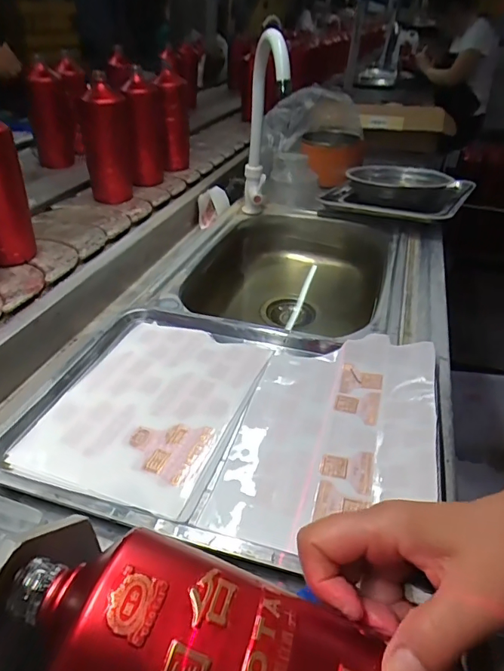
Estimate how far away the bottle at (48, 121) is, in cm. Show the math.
Edge pixels: (41, 61), (60, 169)
Real span ≈ 23.6 cm
Apparent span = √((60 - 41)² + (169 - 61)²) = 110 px
Focal length ≈ 460 px
Depth = focal length · real span / apparent span = 460 · 23.6 / 110 = 98.7 cm
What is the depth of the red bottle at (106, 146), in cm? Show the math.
Edge pixels: (99, 71), (114, 204)
Real span ≈ 24.3 cm
Apparent span = √((114 - 99)² + (204 - 71)²) = 134 px
Depth = focal length · real span / apparent span = 460 · 24.3 / 134 = 83.4 cm
